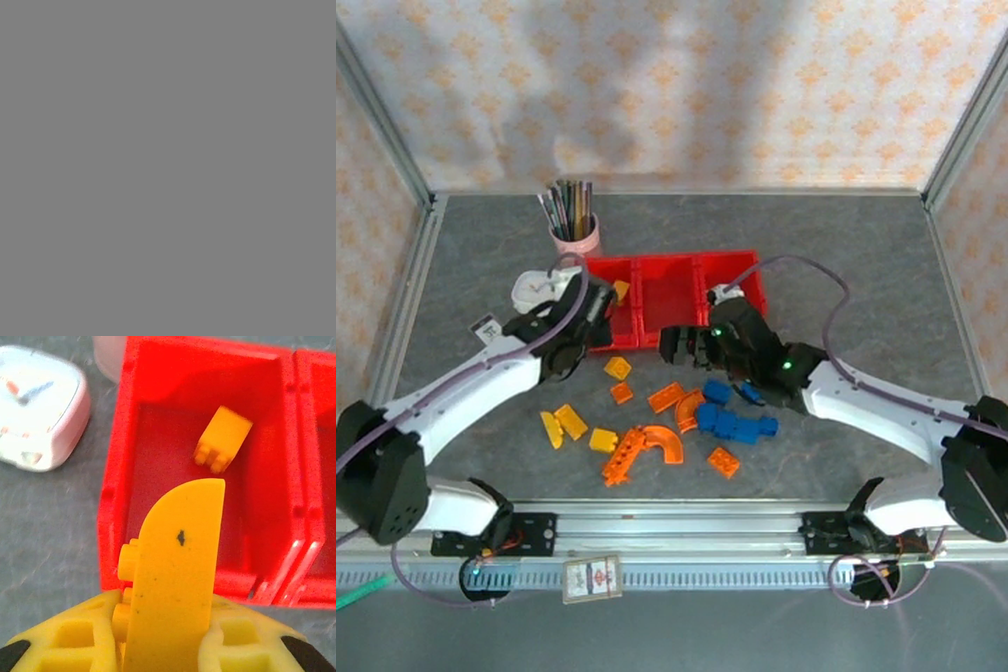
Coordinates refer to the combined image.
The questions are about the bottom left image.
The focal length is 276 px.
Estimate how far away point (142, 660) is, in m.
0.065
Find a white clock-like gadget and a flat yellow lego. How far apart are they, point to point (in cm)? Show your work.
White clock-like gadget: pixel (17, 406), depth ≈ 21.6 cm
Flat yellow lego: pixel (177, 560), depth ≈ 6.4 cm
Gap in the image plane ≈ 14.8 cm
Depth gap = 21.6 - 6.4 = 15.2 cm
Total distance = √(gap in the image plane² + depth gap²) = √(14.8² + 15.2²) = 21.2 cm
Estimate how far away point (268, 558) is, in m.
0.182
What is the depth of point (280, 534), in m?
0.171
